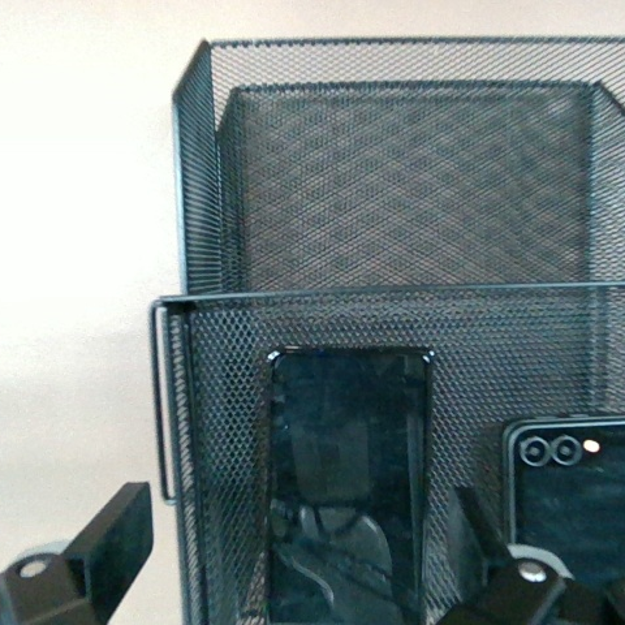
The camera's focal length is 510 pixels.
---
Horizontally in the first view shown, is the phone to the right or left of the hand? right
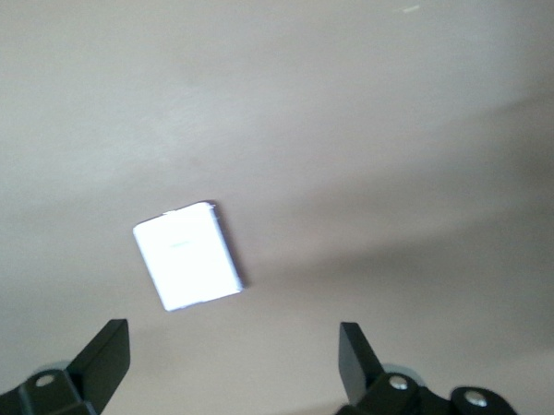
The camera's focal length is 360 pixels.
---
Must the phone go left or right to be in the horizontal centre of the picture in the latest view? right
